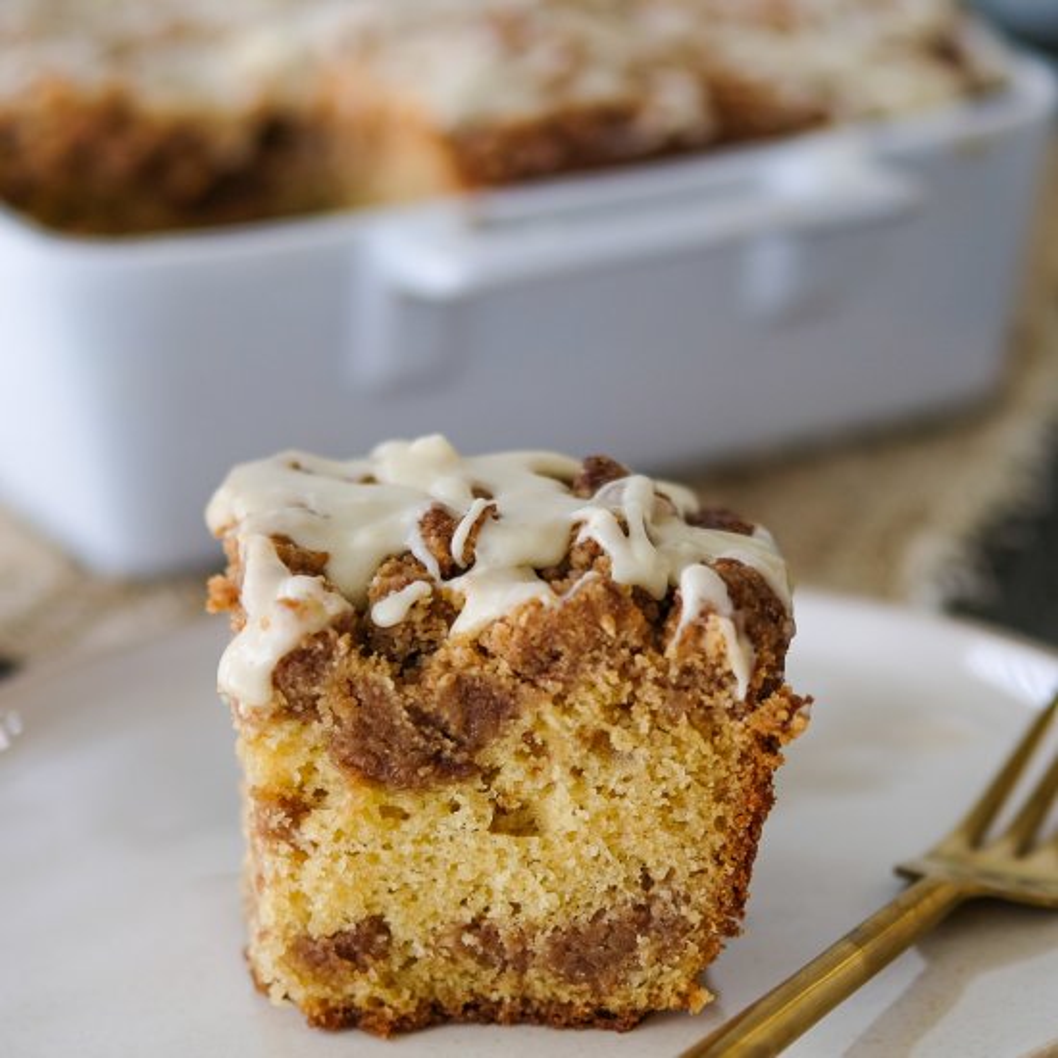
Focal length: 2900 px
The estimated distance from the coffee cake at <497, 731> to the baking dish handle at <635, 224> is 7 in.
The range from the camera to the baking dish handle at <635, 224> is 20 in.
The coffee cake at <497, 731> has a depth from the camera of 14 in.
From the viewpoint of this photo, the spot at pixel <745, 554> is 14 in away.
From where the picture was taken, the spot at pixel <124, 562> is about 20 in away.
